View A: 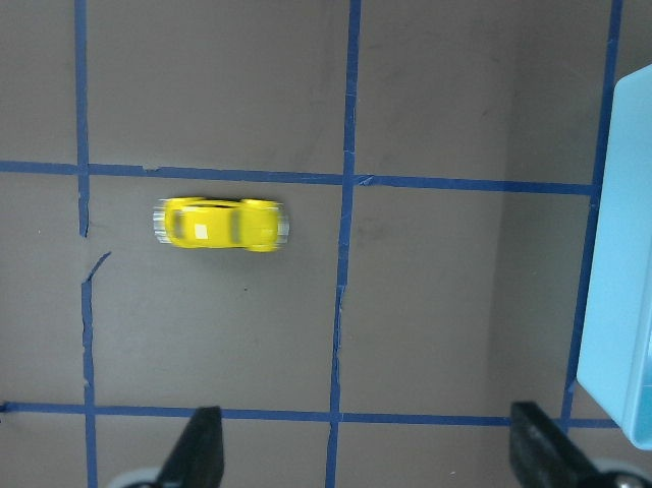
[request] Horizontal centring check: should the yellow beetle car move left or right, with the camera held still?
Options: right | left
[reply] right
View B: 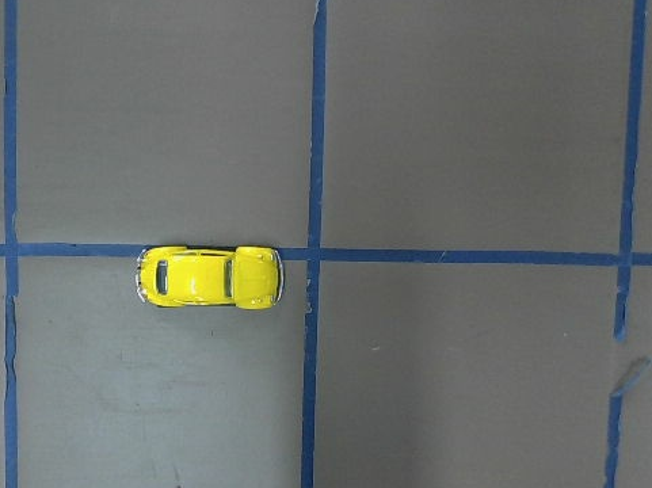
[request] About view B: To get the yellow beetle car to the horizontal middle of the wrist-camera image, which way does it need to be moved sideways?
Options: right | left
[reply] right
